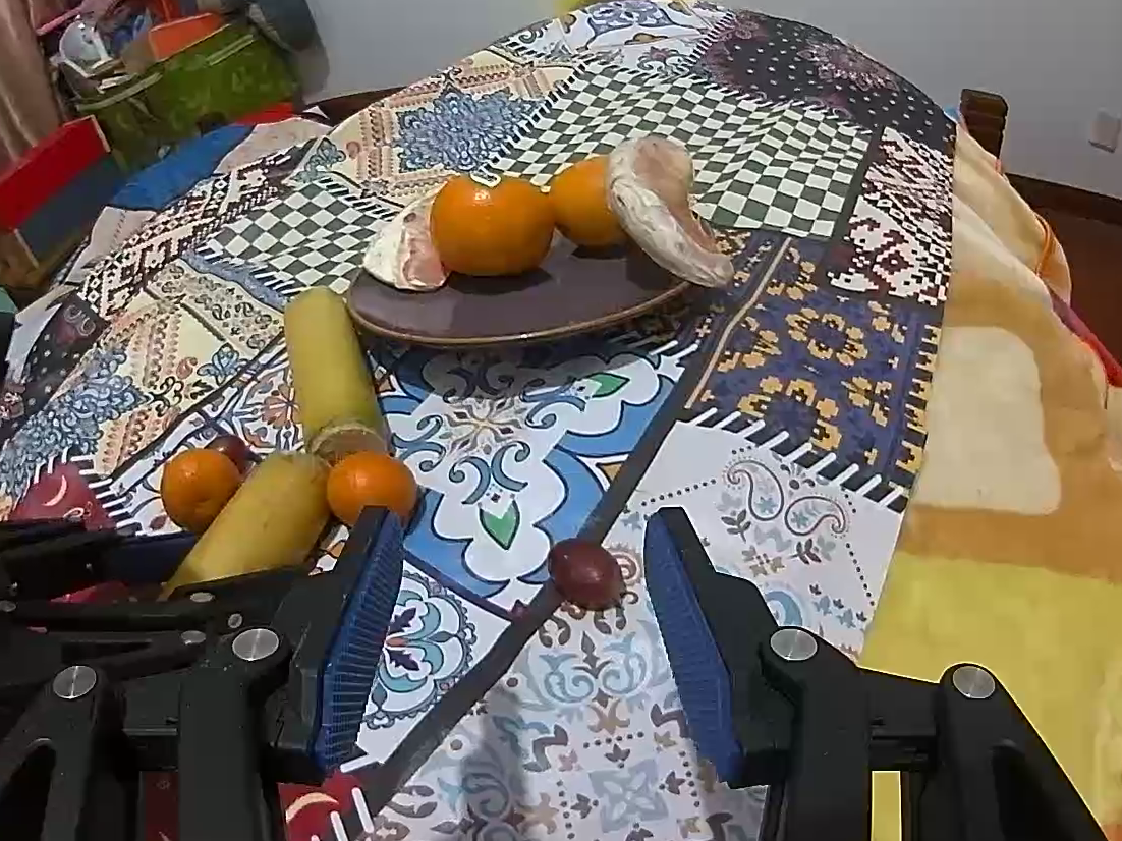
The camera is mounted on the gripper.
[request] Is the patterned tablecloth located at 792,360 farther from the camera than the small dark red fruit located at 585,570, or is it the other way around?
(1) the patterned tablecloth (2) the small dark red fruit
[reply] 1
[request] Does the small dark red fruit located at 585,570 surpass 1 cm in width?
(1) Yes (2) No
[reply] 1
